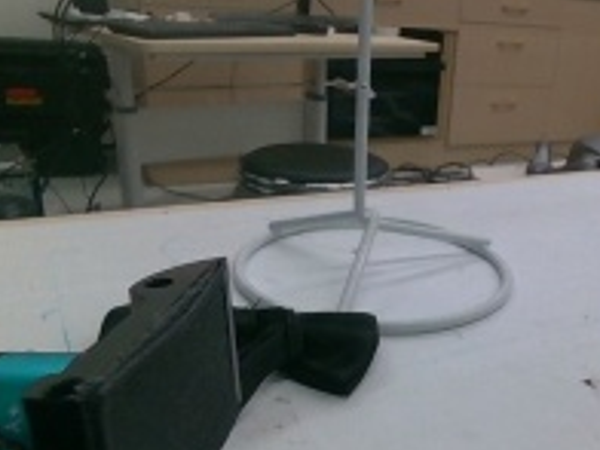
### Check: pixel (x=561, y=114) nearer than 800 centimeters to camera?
yes

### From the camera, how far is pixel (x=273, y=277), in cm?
33.0

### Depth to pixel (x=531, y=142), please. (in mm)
3303

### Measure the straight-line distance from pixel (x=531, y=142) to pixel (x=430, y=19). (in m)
0.881

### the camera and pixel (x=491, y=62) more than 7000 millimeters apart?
no

